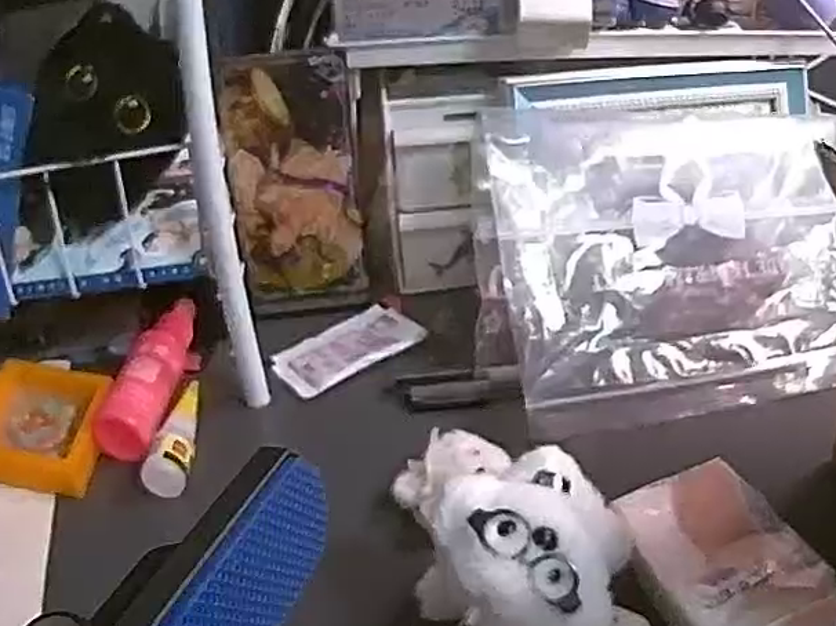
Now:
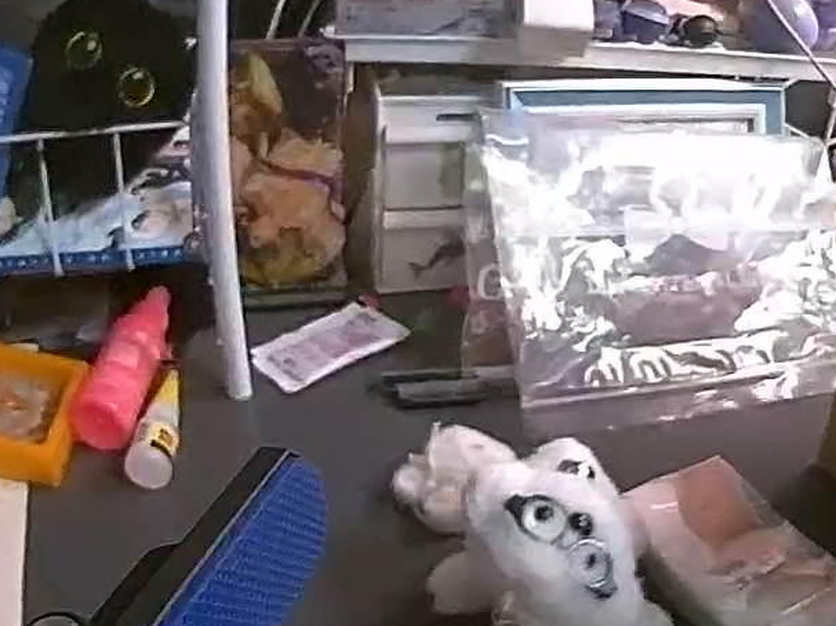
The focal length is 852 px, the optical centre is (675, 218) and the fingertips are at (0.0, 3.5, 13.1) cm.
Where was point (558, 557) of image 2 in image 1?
[520, 572]
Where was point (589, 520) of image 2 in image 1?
[553, 535]
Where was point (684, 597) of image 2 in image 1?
[669, 608]
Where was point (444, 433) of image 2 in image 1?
[443, 438]
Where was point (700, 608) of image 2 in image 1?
[682, 620]
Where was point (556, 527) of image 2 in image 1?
[519, 542]
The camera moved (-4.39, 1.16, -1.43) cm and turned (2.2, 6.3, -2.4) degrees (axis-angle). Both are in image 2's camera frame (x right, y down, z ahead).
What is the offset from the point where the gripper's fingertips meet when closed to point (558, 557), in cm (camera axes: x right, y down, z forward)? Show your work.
In image 1: (520, 572)
Lens distortion: noticeable, but triangulation still works here
With the camera's turn undone = (520, 572) rotated by (-2.2, -6.3, 2.4) degrees = (401, 612)
Parallax in x = 401 - 558 = -157 px
Pixels from centre = 401 - 675 = -274 px
Depth = (focal length × move right - pixels from centre × move ahead) / parallax = (852 × (-4.39) - (-274) × (-1.43)) / (-157) = (-3740.28 - 391.82) / (-157) = -4132.1 / (-157) = 26.3 cm
Right of the camera ≈ -3.8 cm
Down from the camera ≈ 11.2 cm
Offset = (right, down, depth) - fingertips = (-3.8, 11.2, 26.3) - (0.0, 3.5, 13.1) = (-3.8, 7.7, 13.2) cm
Between the fingers? no
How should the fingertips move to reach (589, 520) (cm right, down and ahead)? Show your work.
In image 1: (553, 535)
Lens distortion: noticeable, but triangulation still works here
With the camera's turn undone = (553, 535) rotated by (-2.2, -6.3, 2.4) degrees = (438, 573)
Parallax in x = 438 - 589 = -151 px
Pixels from centre = 438 - 675 = -237 px
Depth = (focal length × move right - pixels from centre × move ahead) / parallax = (852 × (-4.39) - (-237) × (-1.43)) / (-151) = (-3740.28 - 338.91) / (-151) = -4079.19 / (-151) = 27.0 cm
Right of the camera ≈ -2.8 cm
Down from the camera ≈ 10.1 cm
Offset = (right, down, depth) - fingertips = (-2.8, 10.1, 27.0) - (0.0, 3.5, 13.1) = (-2.8, 6.6, 13.9) cm
Between the fingers? no
